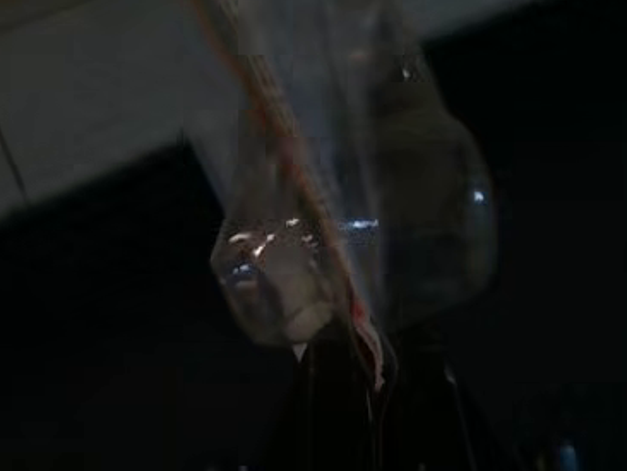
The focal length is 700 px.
Determine the distance from pixel (278,298) to pixel (199,161). (Unit: centimetres) No need to be exact. Return JSON.
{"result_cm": 57}
camera to pixel (465,155) distance pls
(Unit: centimetres) No need to be exact. Return JSON.
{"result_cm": 11}
Pixel (293,307) is how far from the camera in centimetres? No need to be exact. Return JSON.
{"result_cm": 11}
